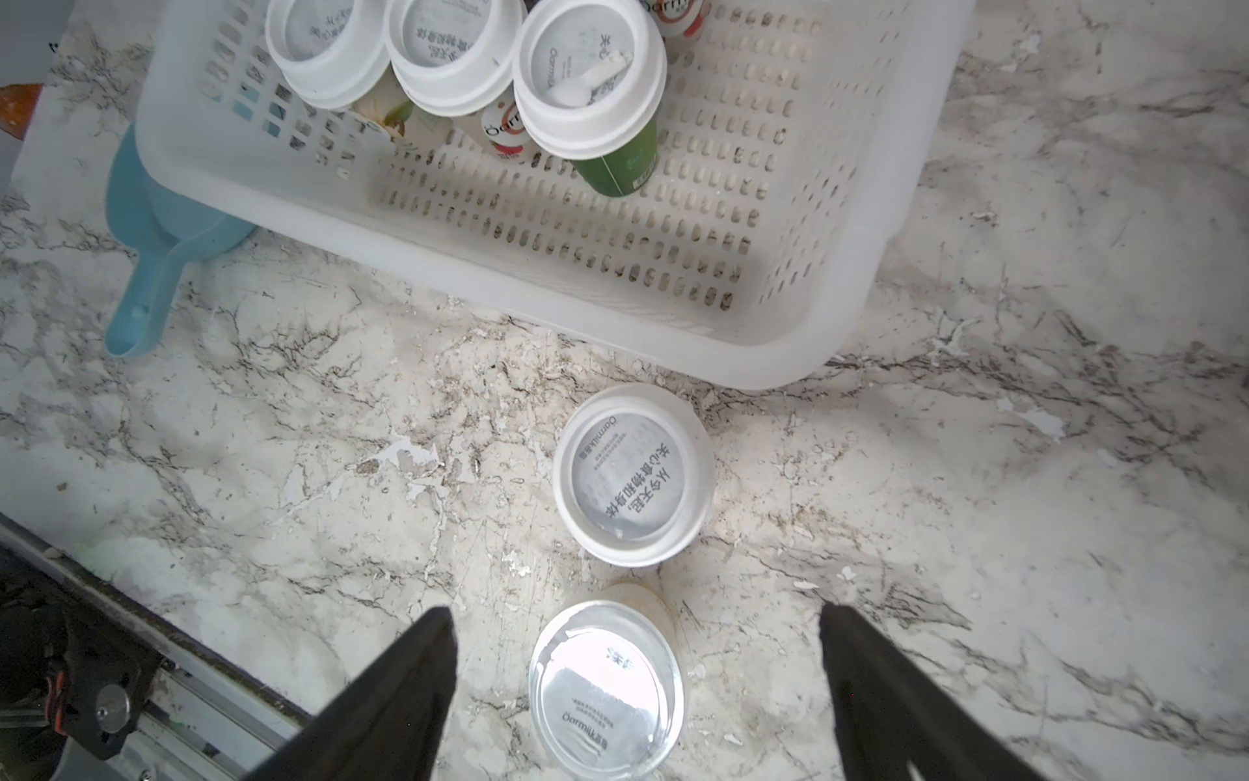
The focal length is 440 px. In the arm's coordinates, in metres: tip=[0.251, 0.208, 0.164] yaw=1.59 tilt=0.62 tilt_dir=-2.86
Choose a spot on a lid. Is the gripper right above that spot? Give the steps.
Lid: pixel (574, 34)
Where the gripper would land: (668, 550)
Error right in the image ≈ -0.038 m
Error up in the image ≈ 0.205 m
Image right, in the arm's axes = (cos(yaw), sin(yaw)) = (cos(1.59), sin(1.59)) = (-0.019, 1.000)
Image up, in the arm's axes = (-sin(yaw), cos(yaw)) = (-1.000, -0.019)
Move = error right × image right + error up × image up = -0.038 × (-0.019, 1.000) + 0.205 × (-1.000, -0.019) = (-0.204, -0.042) m
Target = tip + move = (0.251, 0.208) + (-0.204, -0.042) = (0.047, 0.166) m
Distance to move = √((-0.204)² + (-0.042)²) = 0.208 m
Lined up (within 0.02 m)? 0.208 ≥ 0.02, so no
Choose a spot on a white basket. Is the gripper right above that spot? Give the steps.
White basket: pixel (717, 272)
Where the gripper would land: (668, 550)
Error right in the image ≈ 0.023 m
Error up in the image ≈ 0.136 m
Image right, in the arm's axes = (cos(yaw), sin(yaw)) = (cos(1.59), sin(1.59)) = (-0.019, 1.000)
Image up, in the arm's axes = (-sin(yaw), cos(yaw)) = (-1.000, -0.019)
Move = error right × image right + error up × image up = 0.023 × (-0.019, 1.000) + 0.136 × (-1.000, -0.019) = (-0.136, 0.020) m
Target = tip + move = (0.251, 0.208) + (-0.136, 0.020) = (0.115, 0.228) m
Distance to move = √((-0.136)² + 0.020²) = 0.137 m
Lined up (within 0.02 m)? 0.137 ≥ 0.02, so no
